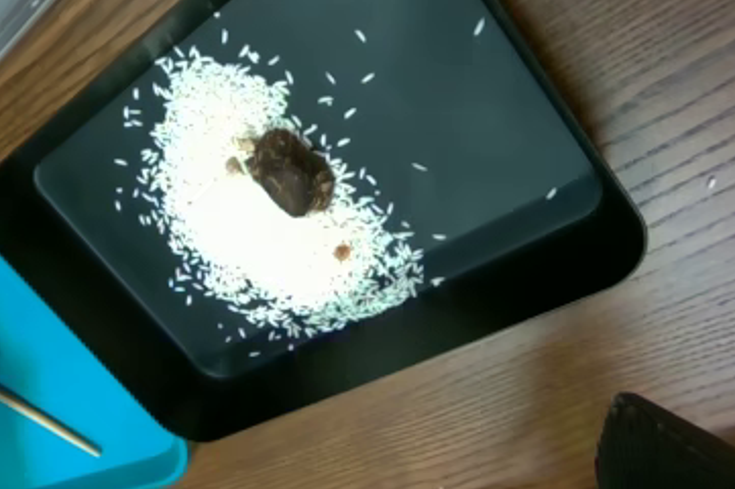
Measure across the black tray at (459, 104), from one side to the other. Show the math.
Real span ≈ 19.8 cm
Edges: (170, 12), (406, 366)
Apparent span = √((406 − 170)² + (366 − 12)²) = 425 px
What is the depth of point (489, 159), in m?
0.285
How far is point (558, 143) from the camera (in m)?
0.274
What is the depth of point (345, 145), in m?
0.301
